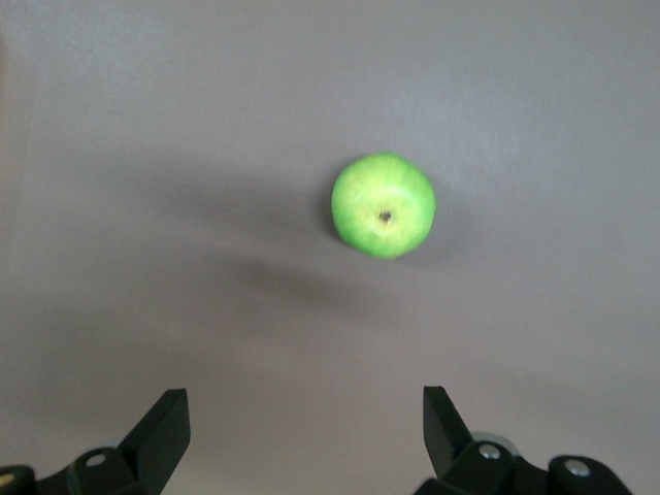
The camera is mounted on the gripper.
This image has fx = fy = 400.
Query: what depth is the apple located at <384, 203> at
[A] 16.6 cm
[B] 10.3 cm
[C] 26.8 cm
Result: C
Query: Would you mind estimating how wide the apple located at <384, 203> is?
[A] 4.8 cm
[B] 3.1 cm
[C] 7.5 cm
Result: C
